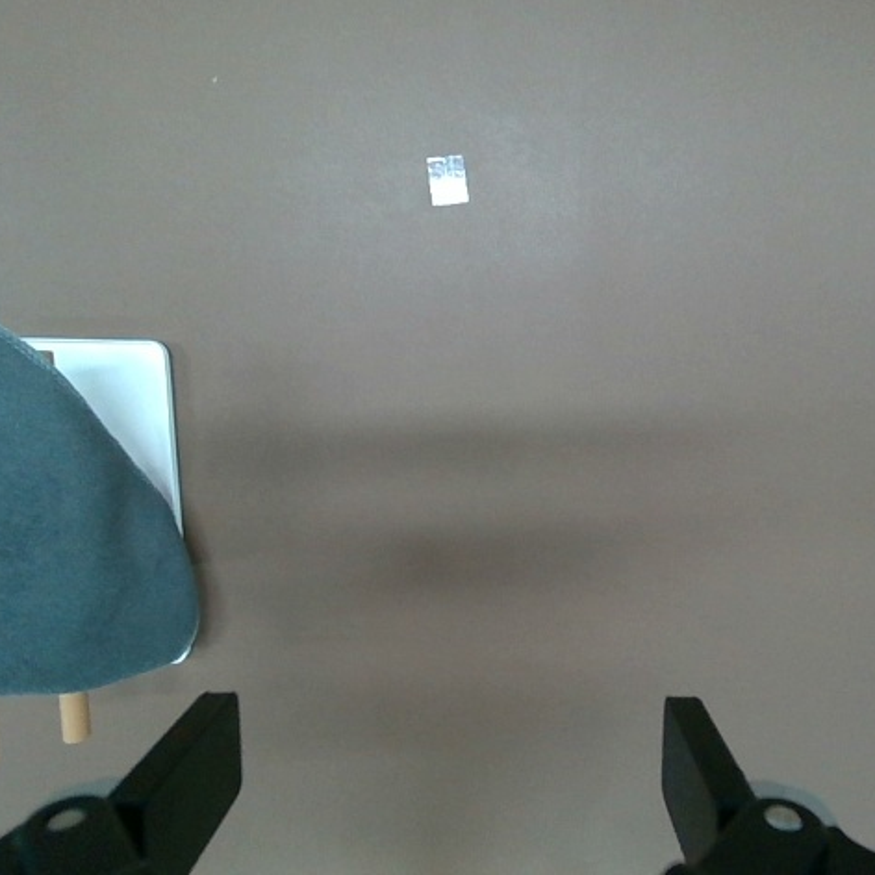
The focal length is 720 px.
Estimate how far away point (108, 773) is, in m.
0.560
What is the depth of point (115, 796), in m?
0.117
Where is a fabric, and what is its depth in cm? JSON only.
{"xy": [56, 577], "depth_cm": 41.4}
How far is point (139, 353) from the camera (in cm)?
49.5
